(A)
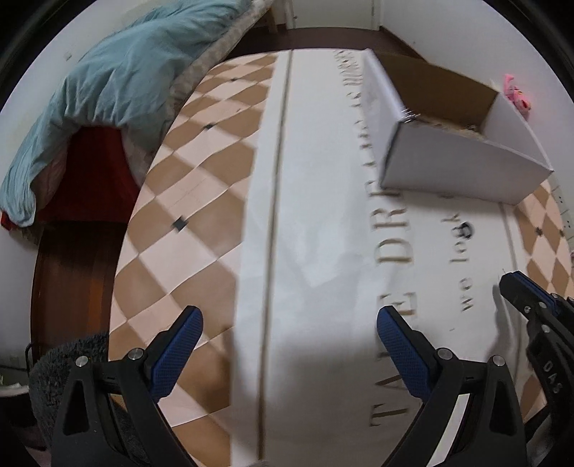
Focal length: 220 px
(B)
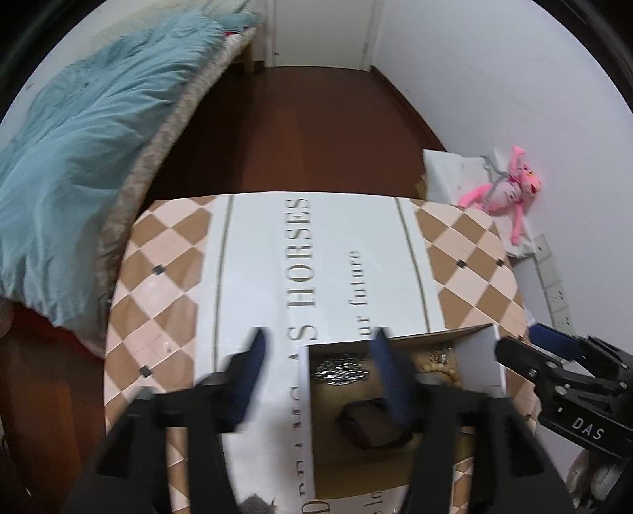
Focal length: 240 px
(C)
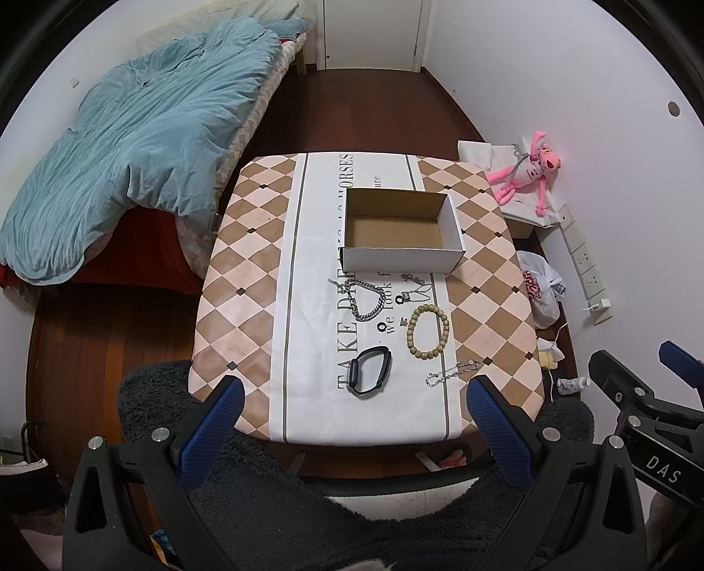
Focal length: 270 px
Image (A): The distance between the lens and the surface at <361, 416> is 106 millimetres.
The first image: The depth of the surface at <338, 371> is 120 millimetres.
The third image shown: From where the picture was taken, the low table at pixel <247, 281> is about 414 millimetres away.
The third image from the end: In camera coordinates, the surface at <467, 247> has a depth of 134 millimetres.
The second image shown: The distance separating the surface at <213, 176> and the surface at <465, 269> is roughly 971 millimetres.
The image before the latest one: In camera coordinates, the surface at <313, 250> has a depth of 274 millimetres.
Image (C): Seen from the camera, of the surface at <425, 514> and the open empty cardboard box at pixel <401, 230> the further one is the open empty cardboard box at pixel <401, 230>.
